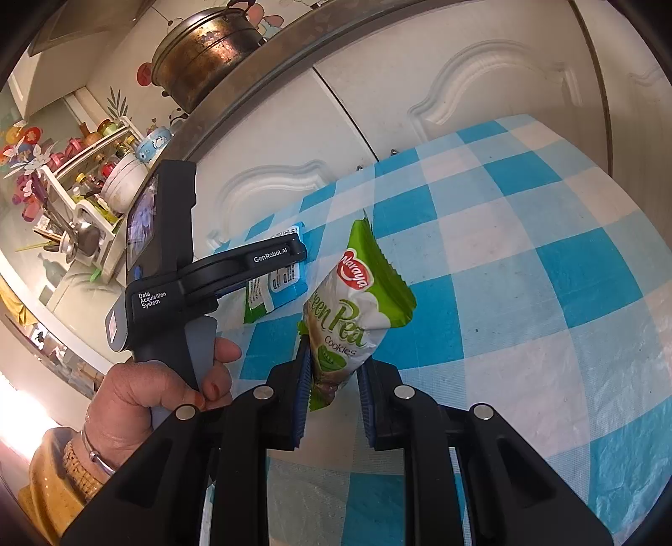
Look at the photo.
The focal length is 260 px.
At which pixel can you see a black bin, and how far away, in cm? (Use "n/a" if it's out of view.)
n/a
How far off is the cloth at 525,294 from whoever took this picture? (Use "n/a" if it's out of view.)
The cloth at 525,294 sits about 11.0 cm away.
